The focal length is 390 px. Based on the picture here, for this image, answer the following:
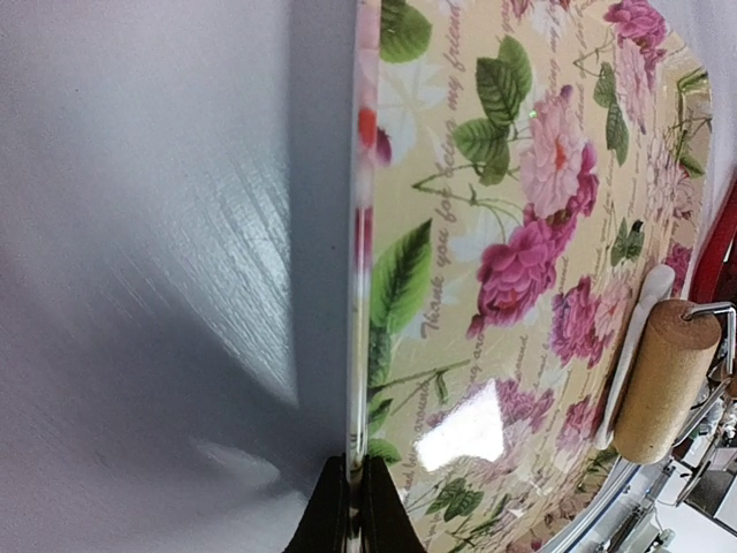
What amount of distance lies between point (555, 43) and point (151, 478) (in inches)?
5.56

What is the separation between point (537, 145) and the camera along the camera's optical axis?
88 millimetres

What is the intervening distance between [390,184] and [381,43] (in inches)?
1.04

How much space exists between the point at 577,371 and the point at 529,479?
0.200 ft

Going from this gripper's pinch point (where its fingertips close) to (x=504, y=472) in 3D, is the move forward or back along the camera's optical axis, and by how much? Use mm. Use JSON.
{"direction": "forward", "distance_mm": 45}

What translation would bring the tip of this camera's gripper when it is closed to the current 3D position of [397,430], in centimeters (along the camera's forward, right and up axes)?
(0.2, 1.0, 1.0)

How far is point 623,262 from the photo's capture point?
0.440ft

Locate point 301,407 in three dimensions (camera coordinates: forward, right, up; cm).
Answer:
(7.9, -1.2, -2.9)

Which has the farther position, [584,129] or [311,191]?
[584,129]

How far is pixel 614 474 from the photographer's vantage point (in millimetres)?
270

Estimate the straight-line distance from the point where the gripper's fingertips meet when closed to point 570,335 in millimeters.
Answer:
87

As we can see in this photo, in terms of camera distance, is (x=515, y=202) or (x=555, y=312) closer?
(x=515, y=202)

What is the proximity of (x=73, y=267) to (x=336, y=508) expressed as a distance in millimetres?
65

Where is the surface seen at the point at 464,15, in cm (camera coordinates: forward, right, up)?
(6.8, 2.2, 5.3)

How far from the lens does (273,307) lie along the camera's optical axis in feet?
0.226

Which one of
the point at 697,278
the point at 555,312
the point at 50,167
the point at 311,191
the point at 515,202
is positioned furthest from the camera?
the point at 697,278

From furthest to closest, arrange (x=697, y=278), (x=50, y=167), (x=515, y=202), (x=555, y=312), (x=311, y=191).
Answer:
(x=697, y=278) → (x=555, y=312) → (x=515, y=202) → (x=311, y=191) → (x=50, y=167)

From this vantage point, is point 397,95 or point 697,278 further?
point 697,278

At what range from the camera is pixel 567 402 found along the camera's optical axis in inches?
5.74

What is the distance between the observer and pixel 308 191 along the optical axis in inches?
2.58

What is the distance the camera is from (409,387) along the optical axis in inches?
3.61

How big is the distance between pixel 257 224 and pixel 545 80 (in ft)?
0.257

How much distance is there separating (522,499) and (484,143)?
6.93 inches

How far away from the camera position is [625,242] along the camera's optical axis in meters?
0.131

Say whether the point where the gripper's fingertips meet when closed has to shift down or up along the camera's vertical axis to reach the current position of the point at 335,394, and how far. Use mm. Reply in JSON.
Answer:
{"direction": "up", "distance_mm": 25}

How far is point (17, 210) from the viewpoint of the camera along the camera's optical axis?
43 mm

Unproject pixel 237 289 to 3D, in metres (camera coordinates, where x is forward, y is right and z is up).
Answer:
(0.065, -0.021, -0.003)
